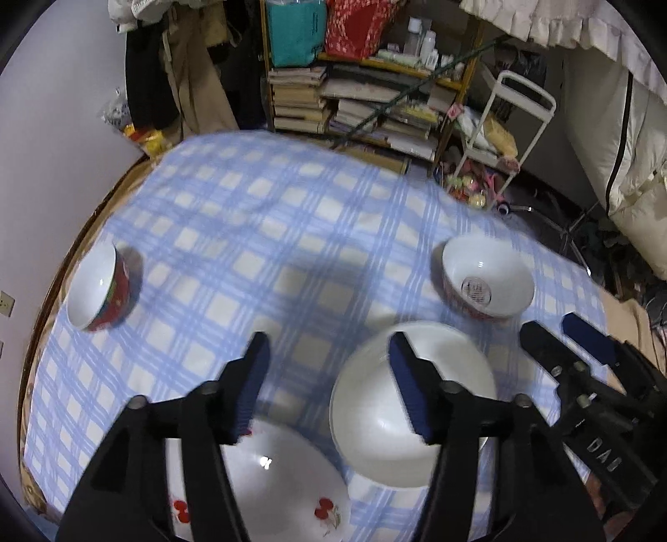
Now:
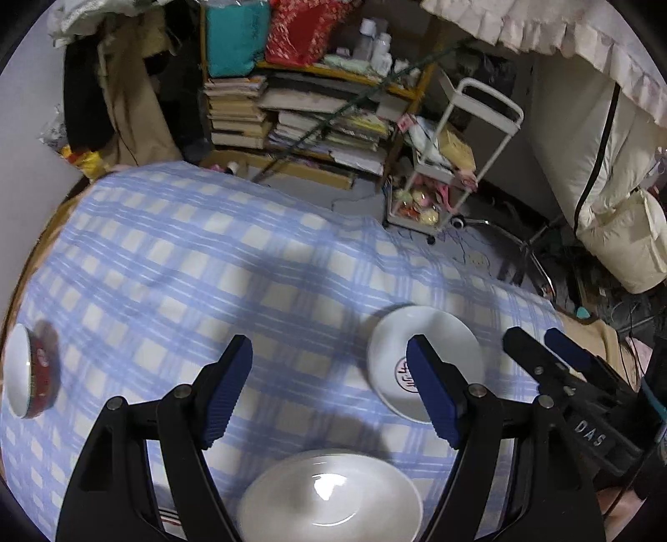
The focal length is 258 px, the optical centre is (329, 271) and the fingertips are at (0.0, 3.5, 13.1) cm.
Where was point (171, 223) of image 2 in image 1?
[266, 169]
